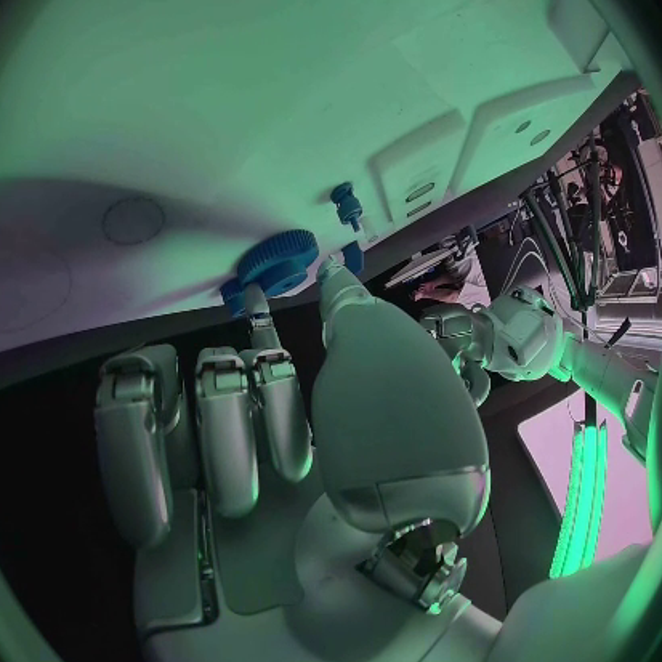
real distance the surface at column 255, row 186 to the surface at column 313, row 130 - 0.030 m
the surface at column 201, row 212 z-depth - 0.072 m
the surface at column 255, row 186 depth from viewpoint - 0.077 m
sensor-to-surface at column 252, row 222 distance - 0.099 m
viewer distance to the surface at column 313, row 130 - 0.062 m
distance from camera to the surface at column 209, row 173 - 0.057 m
